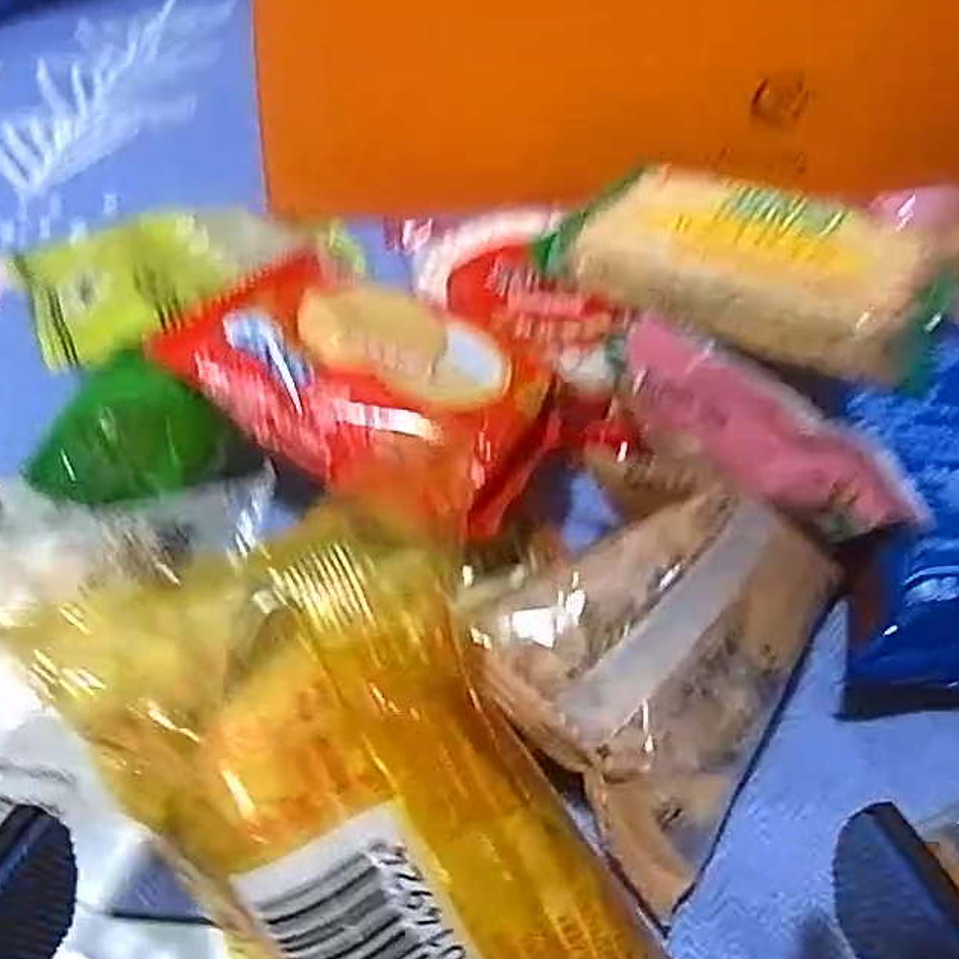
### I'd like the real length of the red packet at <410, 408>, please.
about 75mm

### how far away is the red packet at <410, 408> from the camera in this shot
about 176mm

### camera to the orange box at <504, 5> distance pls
about 227mm

